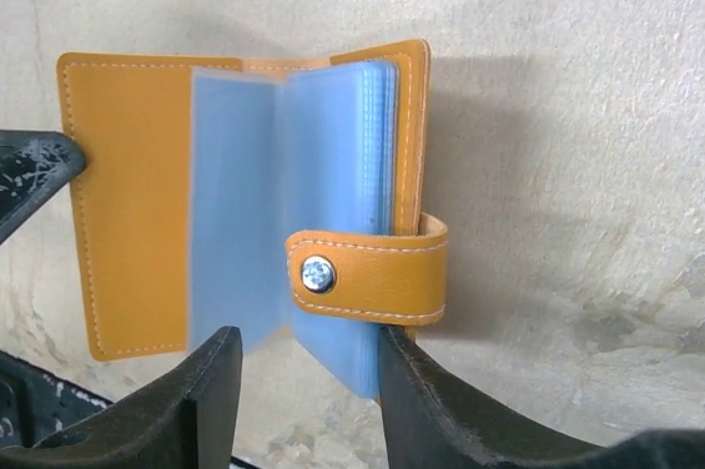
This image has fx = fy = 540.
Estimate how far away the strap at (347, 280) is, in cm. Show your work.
Physical size ≈ 3.8 cm
Edges: (292, 288), (446, 266)
Size in pixels = sqrt((446 - 292)^2 + (288 - 266)^2) = 156 px
Depth = focal length * physical size / size in pixels = 540 * 3.8 / 156 = 13.2 cm
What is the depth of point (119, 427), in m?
0.080
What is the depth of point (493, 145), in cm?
16.3
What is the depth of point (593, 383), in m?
0.164
